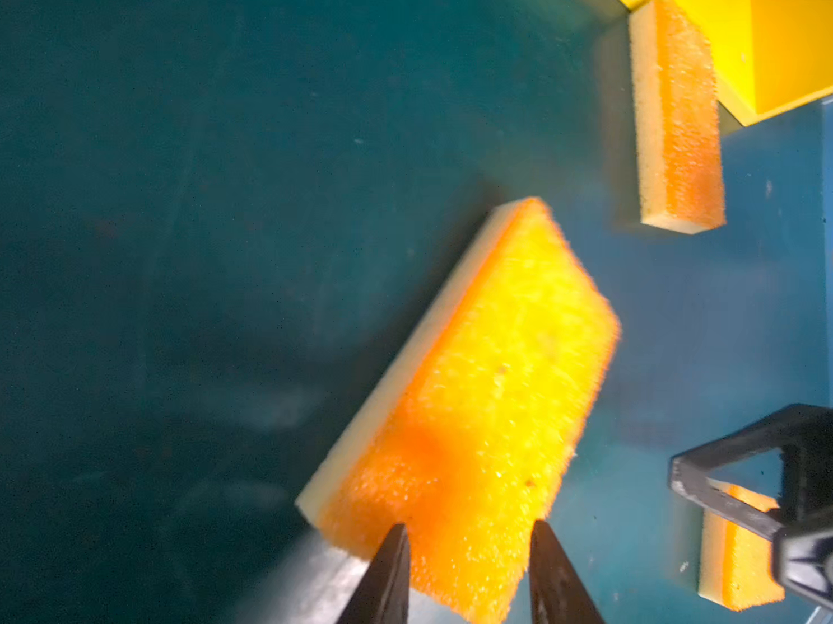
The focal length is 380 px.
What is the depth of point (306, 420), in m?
0.102
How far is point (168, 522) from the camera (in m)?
0.083
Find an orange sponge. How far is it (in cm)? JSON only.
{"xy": [452, 452], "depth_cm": 10.3}
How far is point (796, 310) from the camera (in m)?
0.445
